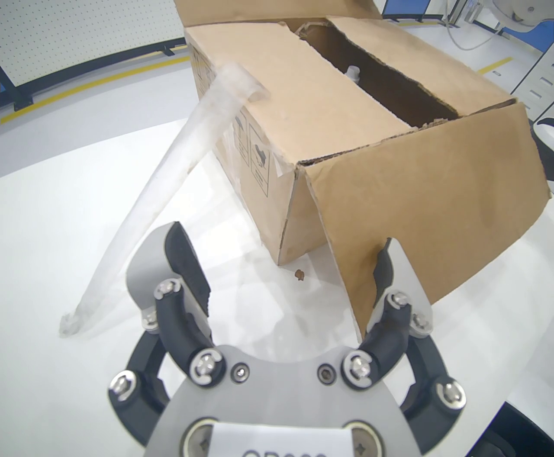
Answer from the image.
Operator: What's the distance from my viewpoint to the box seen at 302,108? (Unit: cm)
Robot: 14.6 centimeters or so.
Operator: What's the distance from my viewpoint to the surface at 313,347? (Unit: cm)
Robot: 21.5 centimeters or so.
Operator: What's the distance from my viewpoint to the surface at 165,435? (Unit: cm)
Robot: 4.8 centimeters or so.
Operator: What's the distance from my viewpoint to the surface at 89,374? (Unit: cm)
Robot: 18.4 centimeters or so.
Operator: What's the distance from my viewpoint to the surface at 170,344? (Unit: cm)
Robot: 6.9 centimeters or so.
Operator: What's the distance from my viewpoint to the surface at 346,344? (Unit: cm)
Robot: 21.9 centimeters or so.
